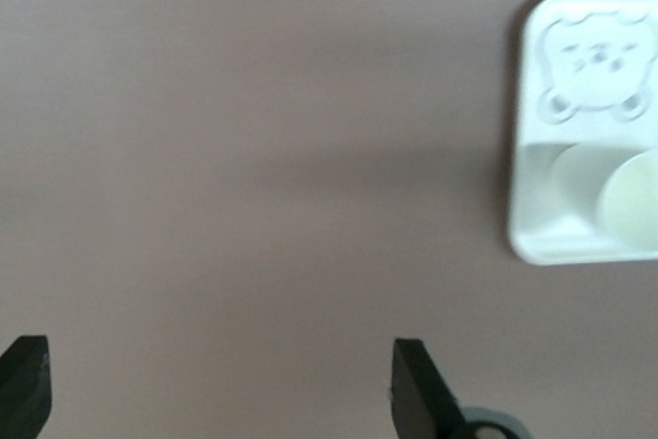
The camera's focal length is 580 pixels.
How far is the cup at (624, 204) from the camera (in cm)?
41.1
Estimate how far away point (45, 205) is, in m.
0.456
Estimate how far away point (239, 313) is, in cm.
48.4
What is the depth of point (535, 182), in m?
0.480
